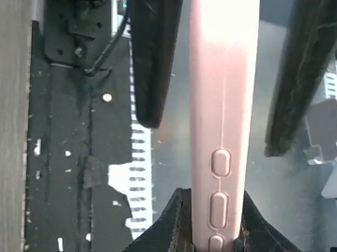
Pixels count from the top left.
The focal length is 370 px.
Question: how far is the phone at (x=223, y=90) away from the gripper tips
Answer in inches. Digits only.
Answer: 3.4

